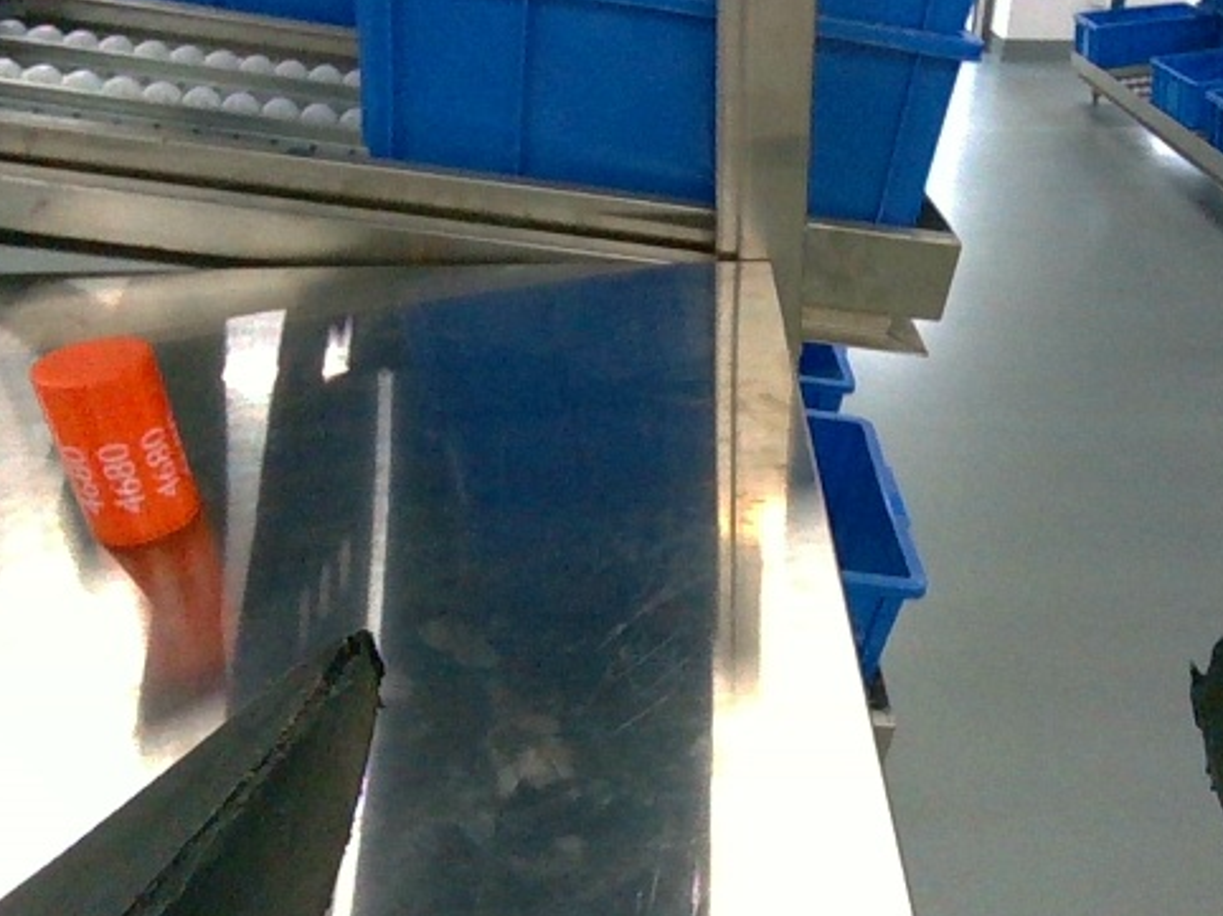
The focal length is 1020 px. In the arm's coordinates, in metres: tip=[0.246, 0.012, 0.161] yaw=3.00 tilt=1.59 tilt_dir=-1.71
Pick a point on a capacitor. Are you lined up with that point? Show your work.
Capacitor: at (117, 440)
Going straight down, the gripper lands: below the image
Error right in the image ~ -0.260 m
Error up in the image ~ 0.290 m
Image right, in the arm's axes = (cos(yaw), sin(yaw)) = (cos(3.00), sin(3.00)) = (-0.990, 0.141)
Image up, in the arm's axes = (-sin(yaw), cos(yaw)) = (-0.141, -0.990)
Move = error right * image right + error up * image up = -0.260 * (-0.990, 0.141) + 0.290 * (-0.141, -0.990) = (0.217, -0.324) m
New position = tip + move = (0.246, 0.012) + (0.217, -0.324) = (0.463, -0.312) m
Length of the move = sqrt(0.217**2 + (-0.324)**2) = 0.390 m
Lined up (within 0.02 m)? 0.390 >= 0.02, so no
